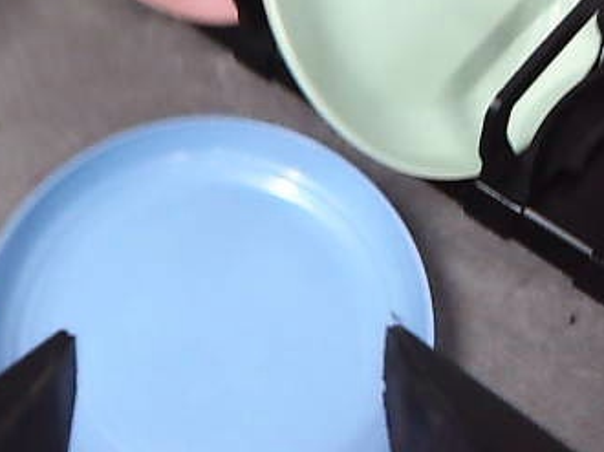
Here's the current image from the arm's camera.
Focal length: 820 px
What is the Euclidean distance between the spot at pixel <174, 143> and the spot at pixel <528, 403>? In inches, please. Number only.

7.8

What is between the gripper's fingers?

Part of a light blue plate

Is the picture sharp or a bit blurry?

A bit blurry

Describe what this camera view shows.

A round light blue plate fills much of the view, with dark gripper fingers at the lower left and lower right. A pale green dish sits in a black rack at the upper right, and part of a pink object shows at the top edge. Everything is on a grayish-brown surface.

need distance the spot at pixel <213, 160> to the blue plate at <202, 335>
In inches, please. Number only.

3.5

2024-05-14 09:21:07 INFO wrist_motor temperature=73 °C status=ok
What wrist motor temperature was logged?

The logged wrist motor temperature was 73 °C.

